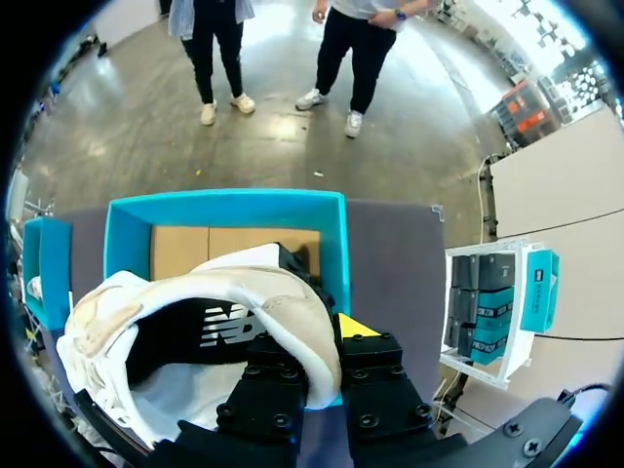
Q: Pixel (253, 199) is how far from the camera? I need it in m.
A: 0.25m.
Q: Relative to the camera, is pixel (309, 358) farther off than pixel (402, 314)?
A: No.
Q: Compute the depth of pixel (318, 131) in camera coordinates. I need it in m.
A: 1.30m.
